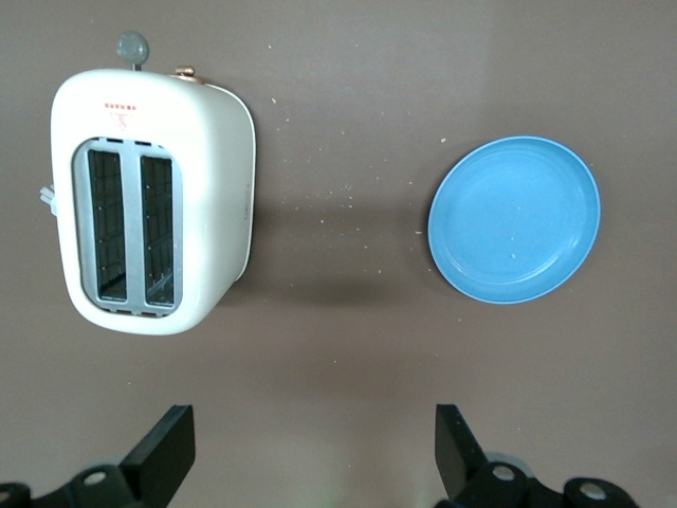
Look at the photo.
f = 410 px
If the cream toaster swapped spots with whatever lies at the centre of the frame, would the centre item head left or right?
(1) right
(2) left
(2)
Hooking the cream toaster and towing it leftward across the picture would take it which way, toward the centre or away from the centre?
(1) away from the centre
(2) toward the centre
(1)
